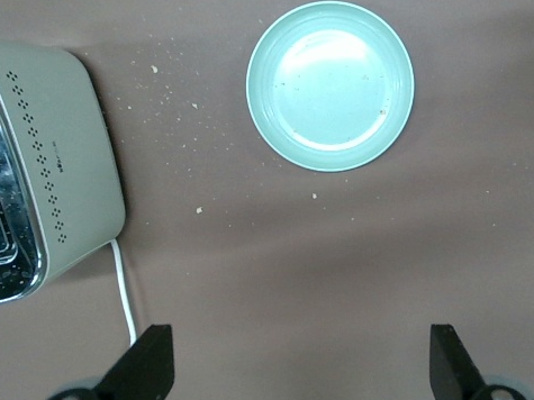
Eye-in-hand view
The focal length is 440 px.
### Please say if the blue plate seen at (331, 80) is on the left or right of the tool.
right

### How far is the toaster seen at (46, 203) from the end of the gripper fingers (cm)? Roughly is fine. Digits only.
35

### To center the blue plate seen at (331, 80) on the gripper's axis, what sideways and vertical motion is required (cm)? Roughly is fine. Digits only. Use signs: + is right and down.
1, -14

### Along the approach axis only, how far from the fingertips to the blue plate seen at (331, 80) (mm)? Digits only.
380

